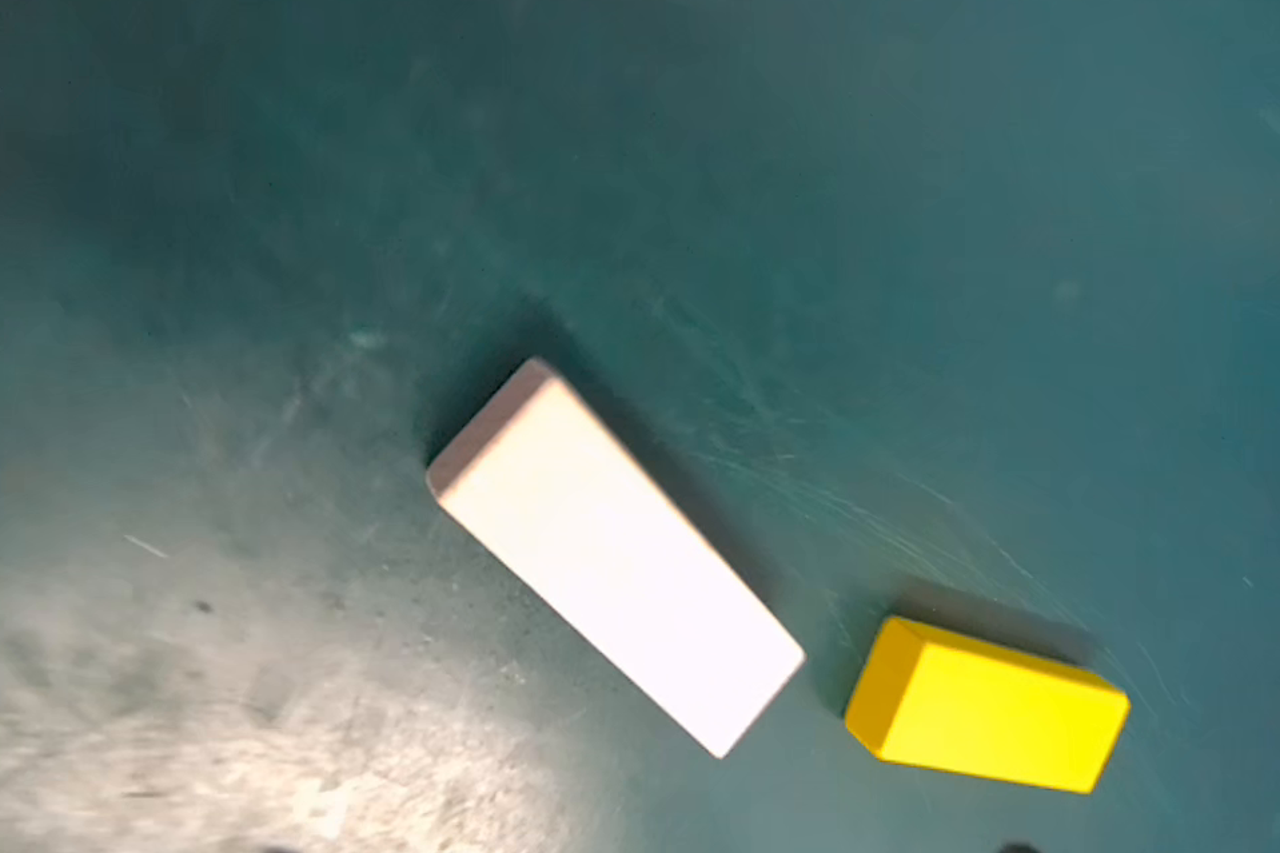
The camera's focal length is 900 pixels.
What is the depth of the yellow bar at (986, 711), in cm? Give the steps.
True size ≈ 3.3 cm
Edges: (969, 773), (1005, 647)
Size in the image = sqrt((1005 - 969)^2 + (773 - 647)^2) = 131 px
Depth = focal length * true size / size in the image = 900 * 3.3 / 131 = 22.7 cm
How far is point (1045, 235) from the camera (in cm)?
21.4
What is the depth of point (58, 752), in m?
0.14
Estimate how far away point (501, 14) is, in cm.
14.7
